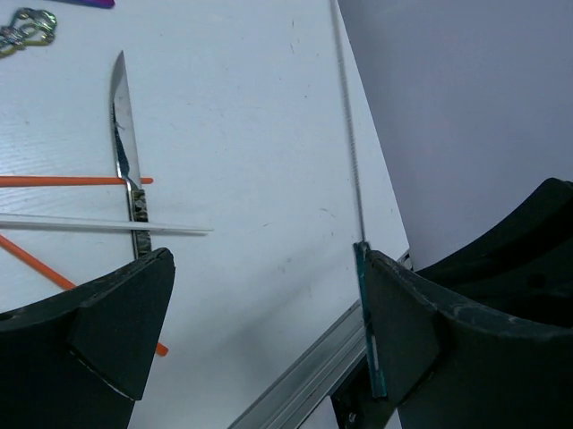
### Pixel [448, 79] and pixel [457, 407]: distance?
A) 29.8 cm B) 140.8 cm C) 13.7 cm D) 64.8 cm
D)

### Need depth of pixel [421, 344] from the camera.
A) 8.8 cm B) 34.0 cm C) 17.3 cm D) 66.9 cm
A)

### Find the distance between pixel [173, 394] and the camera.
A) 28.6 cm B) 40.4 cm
A)

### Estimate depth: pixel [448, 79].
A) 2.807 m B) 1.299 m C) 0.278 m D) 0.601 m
D)

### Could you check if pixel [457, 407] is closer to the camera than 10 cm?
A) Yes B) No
A)

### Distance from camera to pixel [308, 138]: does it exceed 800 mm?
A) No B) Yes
A)

